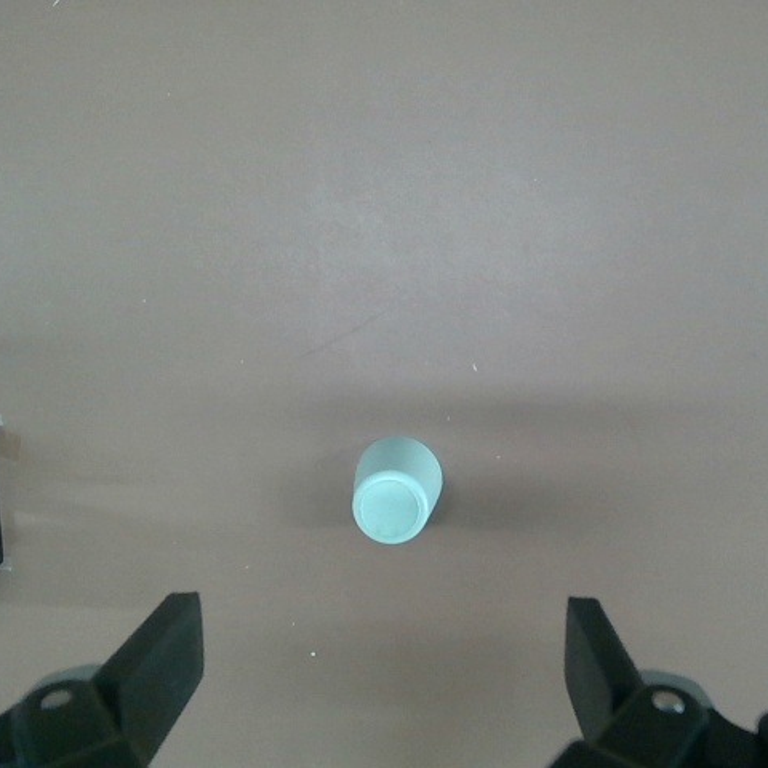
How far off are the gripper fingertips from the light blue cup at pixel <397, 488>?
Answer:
28.4 cm
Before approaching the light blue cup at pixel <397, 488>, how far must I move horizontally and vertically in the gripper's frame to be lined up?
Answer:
left by 1.1 cm and down by 4.7 cm
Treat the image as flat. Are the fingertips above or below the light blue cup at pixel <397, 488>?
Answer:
below
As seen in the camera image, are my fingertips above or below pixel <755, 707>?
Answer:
above
